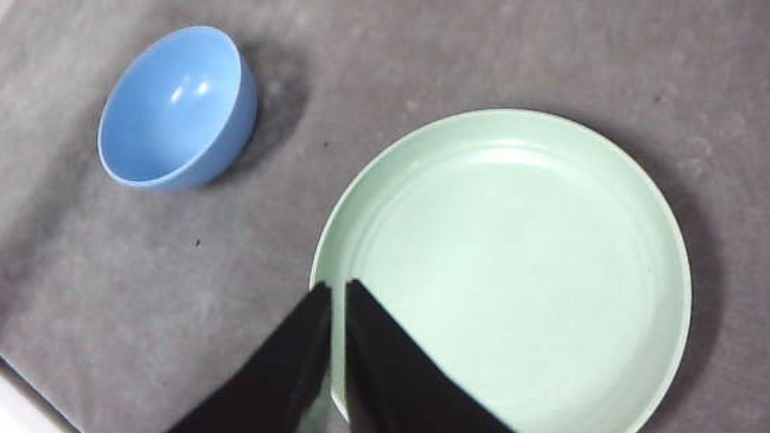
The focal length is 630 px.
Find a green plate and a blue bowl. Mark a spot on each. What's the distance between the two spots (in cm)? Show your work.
Green plate: pixel (506, 230), depth ≈ 35.7 cm
Blue bowl: pixel (180, 110), depth ≈ 52.5 cm
Offset in the image plane ≈ 24.0 cm
Depth offset = 52.5 - 35.7 = 16.8 cm
Total distance = sqrt(offset in the image plane^2 + depth offset^2) = sqrt(24.0^2 + 16.8^2) = 29.3 cm
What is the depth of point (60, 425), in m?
0.45
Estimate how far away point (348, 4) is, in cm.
50.1
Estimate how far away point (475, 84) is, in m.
0.41
